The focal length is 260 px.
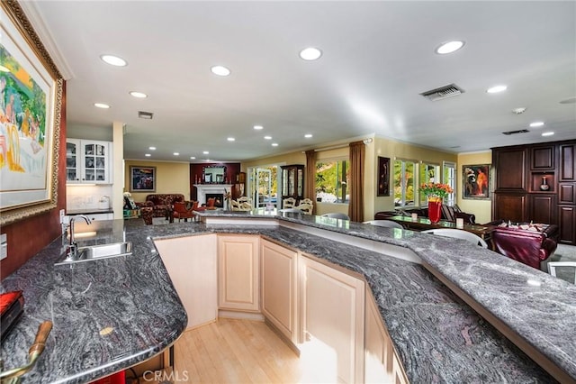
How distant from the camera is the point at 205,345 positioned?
227cm

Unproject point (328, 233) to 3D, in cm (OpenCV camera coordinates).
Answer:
(37, 38, 233)

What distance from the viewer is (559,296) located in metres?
0.89

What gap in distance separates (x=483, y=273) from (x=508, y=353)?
45 centimetres

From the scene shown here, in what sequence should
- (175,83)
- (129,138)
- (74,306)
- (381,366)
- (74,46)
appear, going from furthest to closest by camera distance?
(129,138)
(175,83)
(74,46)
(381,366)
(74,306)

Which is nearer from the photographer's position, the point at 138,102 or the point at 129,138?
the point at 138,102

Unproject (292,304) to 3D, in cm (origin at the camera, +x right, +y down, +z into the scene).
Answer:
(4, 93, 214)

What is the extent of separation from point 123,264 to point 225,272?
126cm

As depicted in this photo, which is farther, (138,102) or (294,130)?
(294,130)

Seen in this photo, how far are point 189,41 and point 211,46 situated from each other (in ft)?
0.52

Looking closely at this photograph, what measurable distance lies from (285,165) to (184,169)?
5427 mm

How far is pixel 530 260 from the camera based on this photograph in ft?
12.3

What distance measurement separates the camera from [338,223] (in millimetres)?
2551

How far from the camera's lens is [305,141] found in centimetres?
623

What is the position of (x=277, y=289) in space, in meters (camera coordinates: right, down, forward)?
(-0.09, 0.89, 2.35)

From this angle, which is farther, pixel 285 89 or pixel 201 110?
pixel 201 110

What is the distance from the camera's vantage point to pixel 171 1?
1509mm

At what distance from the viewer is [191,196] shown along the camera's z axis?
11414mm

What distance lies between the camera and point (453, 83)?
8.95 feet

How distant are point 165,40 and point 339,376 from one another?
2.64 m

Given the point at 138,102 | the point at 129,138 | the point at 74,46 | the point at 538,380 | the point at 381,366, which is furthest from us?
the point at 129,138

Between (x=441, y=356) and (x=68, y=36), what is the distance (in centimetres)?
283

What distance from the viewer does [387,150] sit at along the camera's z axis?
5754mm
